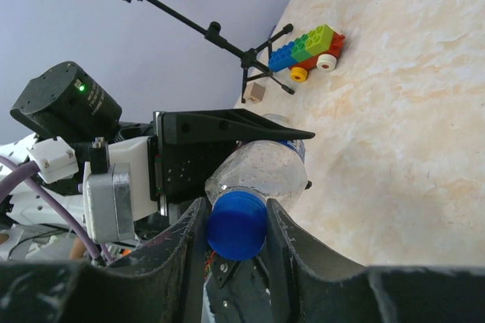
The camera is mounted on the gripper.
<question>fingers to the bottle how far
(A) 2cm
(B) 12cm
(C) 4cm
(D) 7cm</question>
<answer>C</answer>
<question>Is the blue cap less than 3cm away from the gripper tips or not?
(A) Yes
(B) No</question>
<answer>A</answer>
